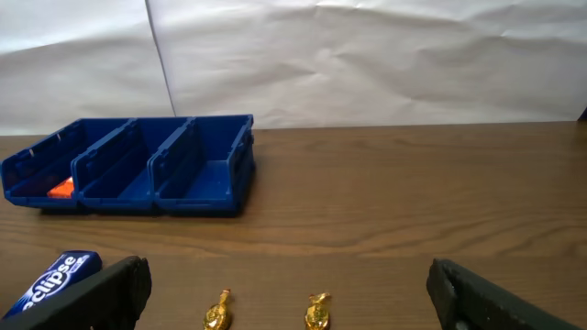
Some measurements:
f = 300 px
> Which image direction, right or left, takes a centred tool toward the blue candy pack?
left
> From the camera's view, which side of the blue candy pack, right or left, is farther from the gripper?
left
